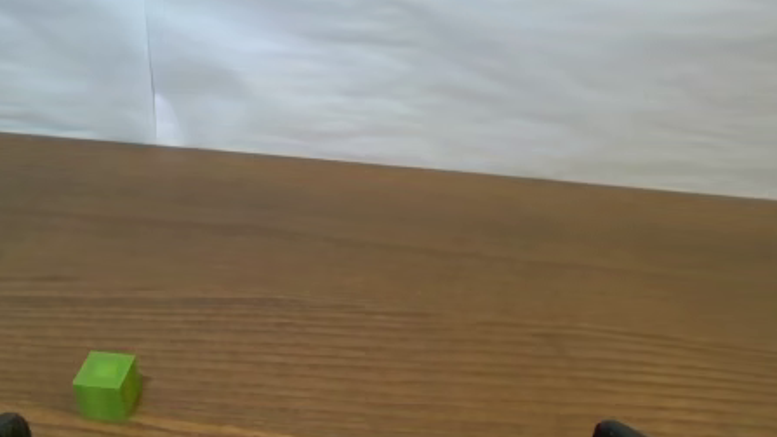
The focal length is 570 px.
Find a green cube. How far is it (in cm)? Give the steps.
Pixel: (105, 385)
Edge pixels: (73, 384), (141, 389)
Span in pixels = √((141 - 73)² + (389 - 384)²) = 68 px
Actual span ≈ 3.6 cm
Depth = focal length × actual span / span in pixels = 570 × 3.6 / 68 = 30.2 cm
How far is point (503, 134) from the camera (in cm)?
59.9
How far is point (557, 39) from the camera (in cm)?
54.2
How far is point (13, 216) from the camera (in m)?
0.494
